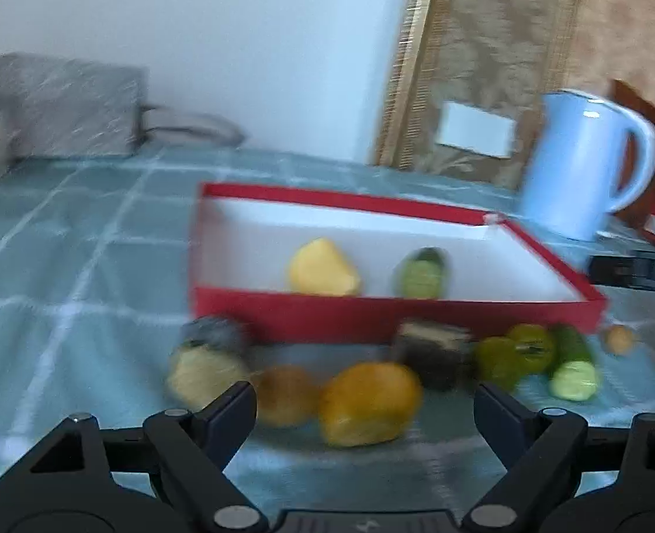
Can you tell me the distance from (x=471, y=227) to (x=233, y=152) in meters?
0.374

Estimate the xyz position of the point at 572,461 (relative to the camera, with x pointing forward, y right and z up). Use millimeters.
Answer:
(75, 51, -41)

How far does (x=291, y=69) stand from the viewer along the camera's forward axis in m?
0.791

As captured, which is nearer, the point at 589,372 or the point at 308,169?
the point at 589,372

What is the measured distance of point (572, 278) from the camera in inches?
13.80

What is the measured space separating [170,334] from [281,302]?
2.58 inches

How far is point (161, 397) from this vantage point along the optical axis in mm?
184

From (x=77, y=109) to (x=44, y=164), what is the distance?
0.079 metres

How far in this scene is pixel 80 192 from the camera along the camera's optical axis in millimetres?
394

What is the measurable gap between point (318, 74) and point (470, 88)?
30.5 cm

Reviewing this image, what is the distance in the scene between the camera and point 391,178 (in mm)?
699

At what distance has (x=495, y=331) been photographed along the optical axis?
0.272 meters

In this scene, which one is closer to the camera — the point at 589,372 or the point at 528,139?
the point at 589,372

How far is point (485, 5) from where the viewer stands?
28.59 inches

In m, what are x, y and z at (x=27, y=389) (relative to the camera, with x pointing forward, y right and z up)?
(0.164, -0.142, -0.055)

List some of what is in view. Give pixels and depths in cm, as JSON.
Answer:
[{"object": "orange-yellow fruit", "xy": [370, 403], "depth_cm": 17.9}, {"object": "shallow red box", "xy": [312, 307], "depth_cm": 23.2}]

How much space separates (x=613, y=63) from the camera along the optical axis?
2.932 feet

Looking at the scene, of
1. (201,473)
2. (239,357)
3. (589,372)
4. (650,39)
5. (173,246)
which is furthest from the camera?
(650,39)
